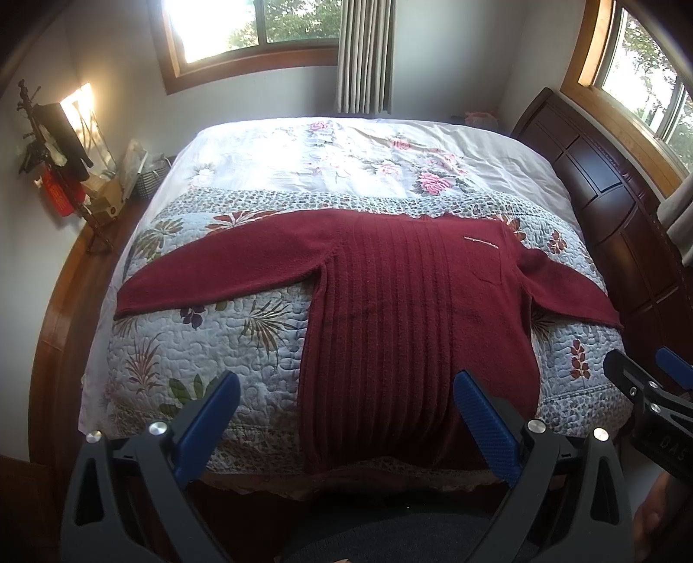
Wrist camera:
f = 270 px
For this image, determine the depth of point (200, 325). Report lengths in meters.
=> About 0.394 meters from the camera.
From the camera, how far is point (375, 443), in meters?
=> I'd estimate 0.362 meters.
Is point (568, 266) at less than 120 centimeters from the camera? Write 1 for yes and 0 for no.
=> 1
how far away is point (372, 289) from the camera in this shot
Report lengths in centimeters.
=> Its depth is about 41.0 centimeters.
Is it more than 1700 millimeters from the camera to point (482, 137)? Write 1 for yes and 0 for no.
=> 0
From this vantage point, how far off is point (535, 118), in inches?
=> Maybe 40.2 inches.
